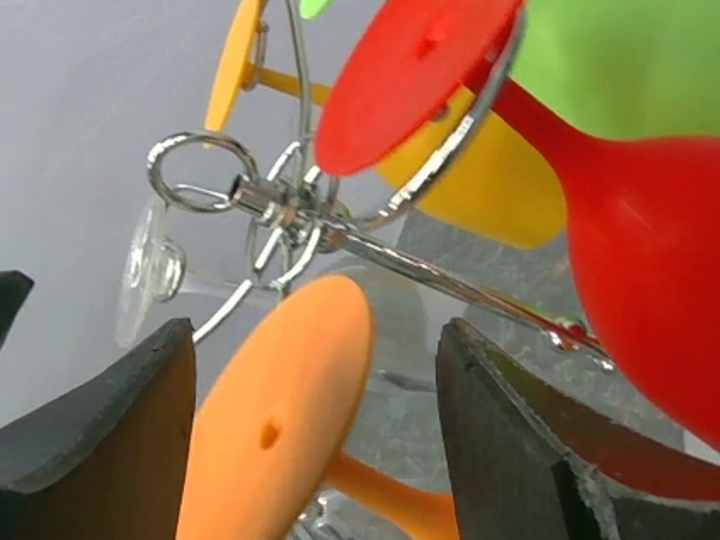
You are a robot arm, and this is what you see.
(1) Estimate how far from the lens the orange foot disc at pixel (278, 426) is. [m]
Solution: 0.160
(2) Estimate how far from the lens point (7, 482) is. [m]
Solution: 0.068
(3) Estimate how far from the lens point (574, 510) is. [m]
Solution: 0.071
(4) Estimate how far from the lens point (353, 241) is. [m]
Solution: 0.249
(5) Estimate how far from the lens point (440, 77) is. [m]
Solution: 0.141
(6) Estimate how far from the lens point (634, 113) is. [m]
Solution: 0.240
